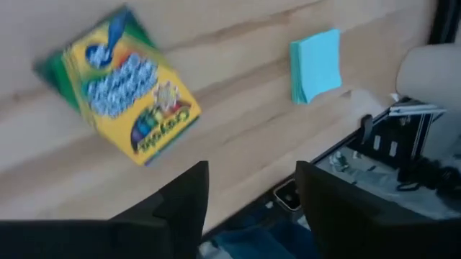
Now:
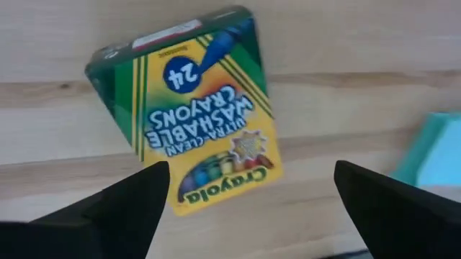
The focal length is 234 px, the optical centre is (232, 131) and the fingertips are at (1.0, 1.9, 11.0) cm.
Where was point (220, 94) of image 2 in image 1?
[130, 61]
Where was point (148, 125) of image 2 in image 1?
[89, 98]
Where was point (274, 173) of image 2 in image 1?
[194, 110]
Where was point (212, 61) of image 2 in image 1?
[115, 40]
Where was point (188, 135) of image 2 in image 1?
[120, 99]
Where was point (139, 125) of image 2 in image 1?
[83, 99]
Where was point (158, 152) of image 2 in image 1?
[104, 118]
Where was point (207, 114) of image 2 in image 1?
[126, 79]
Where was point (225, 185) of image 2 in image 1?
[164, 130]
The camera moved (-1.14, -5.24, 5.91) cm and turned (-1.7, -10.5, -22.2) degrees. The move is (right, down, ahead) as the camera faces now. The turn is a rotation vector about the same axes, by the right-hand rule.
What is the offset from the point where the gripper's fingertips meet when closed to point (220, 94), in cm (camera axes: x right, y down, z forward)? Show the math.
In image 1: (130, 61)
Lens distortion: small
Without the rotation = (130, 61) rotated by (1.7, 10.5, 22.2) degrees = (209, 33)
Parallax in y = 33 - 94 = -61 px
Pixels from centre = 33 - 131 = -98 px
Depth = (focal length * move down - pixels from centre * move ahead) / parallax = (234 * (-5.24) - (-98) * 5.91) / (-61) = (-1226.16 - (-579.18)) / (-61) = -646.98 / (-61) = 10.6 cm
Right of the camera = (x - centre x) * depth / focal length = (220 - 232) * 10.6 / 234 = -0.5 cm
Down from the camera = (y - centre y) * depth / focal length = (94 - 131) * 10.6 / 234 = -1.7 cm
From the fingertips = (right, down, depth) - fingertips = (-0.5, -1.7, 10.6) - (1.0, 1.9, 11.0) = (-1.5, -3.6, -0.4) cm
Between the fingers? no
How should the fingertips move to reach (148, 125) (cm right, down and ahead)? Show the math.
In image 1: (89, 98)
Lens distortion: small
Without the rotation = (89, 98) rotated by (1.7, 10.5, 22.2) degrees = (163, 54)
Parallax in y = 54 - 125 = -71 px
Pixels from centre = 54 - 131 = -77 px
Depth = (focal length * move down - pixels from centre * move ahead) / parallax = (234 * (-5.24) - (-77) * 5.91) / (-71) = (-1226.16 - (-455.07)) / (-71) = -771.09 / (-71) = 10.9 cm
Right of the camera = (x - centre x) * depth / focal length = (148 - 232) * 10.9 / 234 = -3.9 cm
Down from the camera = (y - centre y) * depth / focal length = (125 - 131) * 10.9 / 234 = -0.3 cm
From the fingertips = (right, down, depth) - fingertips = (-3.9, -0.3, 10.9) - (1.0, 1.9, 11.0) = (-4.9, -2.2, -0.1) cm
Between the fingers? no
